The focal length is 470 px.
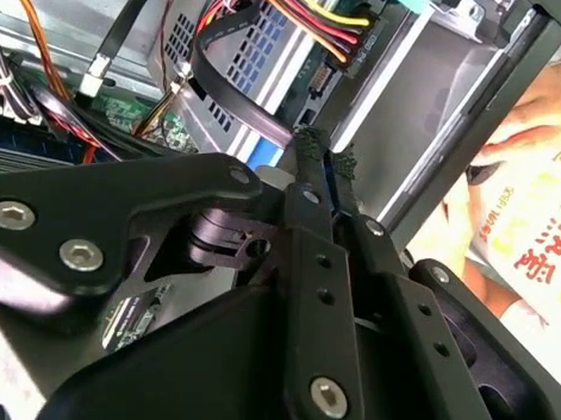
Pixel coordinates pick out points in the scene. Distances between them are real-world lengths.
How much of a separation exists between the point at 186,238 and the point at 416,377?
5.6 cm

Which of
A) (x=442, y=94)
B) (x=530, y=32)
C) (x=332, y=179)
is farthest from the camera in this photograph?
(x=442, y=94)

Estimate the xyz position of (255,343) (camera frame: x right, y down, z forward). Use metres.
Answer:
(-0.004, 0.021, 0.076)

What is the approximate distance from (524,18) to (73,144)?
0.792 feet

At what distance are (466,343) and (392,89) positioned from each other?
189 millimetres

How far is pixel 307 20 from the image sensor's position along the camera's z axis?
0.169 metres

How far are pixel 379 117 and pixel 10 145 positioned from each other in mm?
206

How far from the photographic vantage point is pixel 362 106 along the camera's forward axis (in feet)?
0.664

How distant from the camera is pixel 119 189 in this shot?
0.087 meters

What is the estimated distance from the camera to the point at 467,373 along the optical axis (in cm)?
8.0

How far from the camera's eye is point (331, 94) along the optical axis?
192mm

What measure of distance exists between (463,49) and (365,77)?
7.1cm

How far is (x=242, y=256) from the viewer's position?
0.114 meters

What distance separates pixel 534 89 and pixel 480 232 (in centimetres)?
33.9

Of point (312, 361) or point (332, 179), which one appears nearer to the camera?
point (312, 361)

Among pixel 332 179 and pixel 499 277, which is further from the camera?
pixel 499 277

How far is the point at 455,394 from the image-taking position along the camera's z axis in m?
0.073

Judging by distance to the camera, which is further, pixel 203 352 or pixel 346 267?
pixel 346 267

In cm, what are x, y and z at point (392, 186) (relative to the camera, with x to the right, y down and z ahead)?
(5.5, -1.2, 23.2)

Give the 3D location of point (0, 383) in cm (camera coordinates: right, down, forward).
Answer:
(-4.1, 2.5, 6.9)

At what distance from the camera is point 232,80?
215 millimetres

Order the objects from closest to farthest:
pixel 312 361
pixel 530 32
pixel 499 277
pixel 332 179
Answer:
pixel 312 361 < pixel 332 179 < pixel 530 32 < pixel 499 277

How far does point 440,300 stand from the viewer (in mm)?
112
